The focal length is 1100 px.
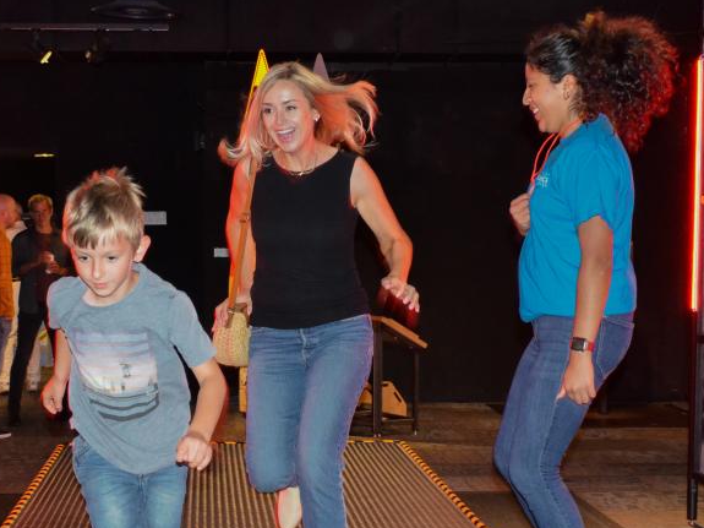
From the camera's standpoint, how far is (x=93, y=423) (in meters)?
3.30

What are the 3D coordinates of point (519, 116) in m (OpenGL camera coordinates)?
(1.75, 1.54, -11.84)

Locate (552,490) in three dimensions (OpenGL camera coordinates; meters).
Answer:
(0.68, -0.77, -3.78)

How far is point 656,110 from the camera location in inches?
161

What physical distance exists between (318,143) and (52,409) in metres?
1.33

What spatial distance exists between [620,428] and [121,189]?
7.63m

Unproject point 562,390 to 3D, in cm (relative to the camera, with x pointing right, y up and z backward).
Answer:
(68, -41, -366)

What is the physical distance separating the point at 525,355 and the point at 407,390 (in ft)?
25.8

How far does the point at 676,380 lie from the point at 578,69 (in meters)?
8.65

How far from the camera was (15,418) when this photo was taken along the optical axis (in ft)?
31.9

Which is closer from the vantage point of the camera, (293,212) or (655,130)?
(293,212)

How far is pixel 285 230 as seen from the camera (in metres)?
3.78

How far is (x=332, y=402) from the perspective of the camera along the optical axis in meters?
3.67

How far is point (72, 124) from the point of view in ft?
41.9

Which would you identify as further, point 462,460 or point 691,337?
point 462,460

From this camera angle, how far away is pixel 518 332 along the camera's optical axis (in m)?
11.9

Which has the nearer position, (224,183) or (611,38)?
(611,38)

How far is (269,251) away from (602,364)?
3.88ft

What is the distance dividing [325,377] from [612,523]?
3.46 metres

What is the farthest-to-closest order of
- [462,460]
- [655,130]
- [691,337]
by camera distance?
[655,130] → [462,460] → [691,337]

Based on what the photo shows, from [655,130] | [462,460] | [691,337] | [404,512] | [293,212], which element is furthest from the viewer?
[655,130]

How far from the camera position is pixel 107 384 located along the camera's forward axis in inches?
129

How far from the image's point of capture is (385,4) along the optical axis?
11051 mm
